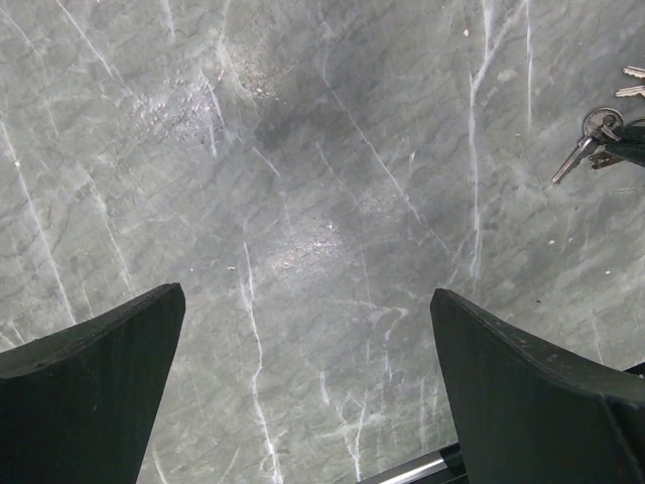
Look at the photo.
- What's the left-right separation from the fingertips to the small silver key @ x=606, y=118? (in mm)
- 151 millimeters to the right
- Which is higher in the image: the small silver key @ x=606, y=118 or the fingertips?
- the small silver key @ x=606, y=118
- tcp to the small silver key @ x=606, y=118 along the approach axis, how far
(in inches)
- 4.4 inches
